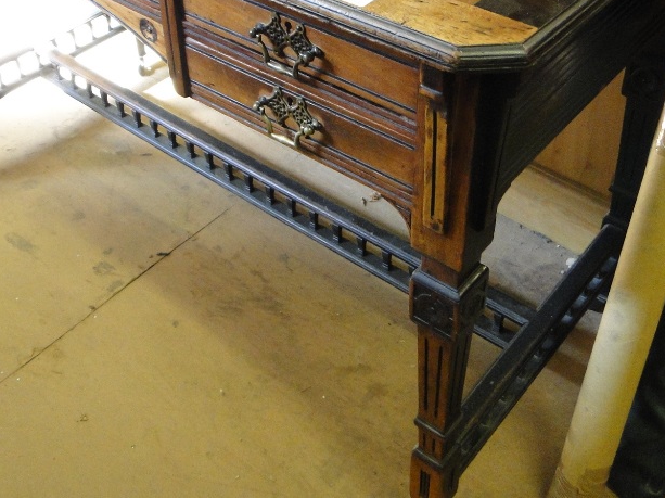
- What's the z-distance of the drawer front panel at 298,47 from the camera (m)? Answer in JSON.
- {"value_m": 1.21}
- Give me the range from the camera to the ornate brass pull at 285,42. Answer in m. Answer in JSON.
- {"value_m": 1.22}
